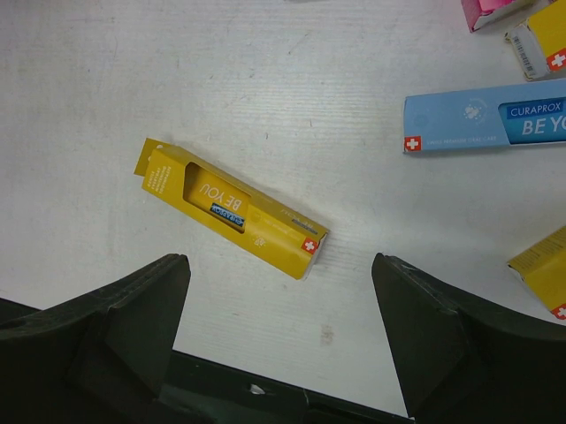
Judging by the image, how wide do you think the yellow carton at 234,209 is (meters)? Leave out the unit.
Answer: 0.05
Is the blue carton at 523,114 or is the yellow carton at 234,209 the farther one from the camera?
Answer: yellow carton
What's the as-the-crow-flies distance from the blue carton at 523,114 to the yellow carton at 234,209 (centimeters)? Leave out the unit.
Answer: 21
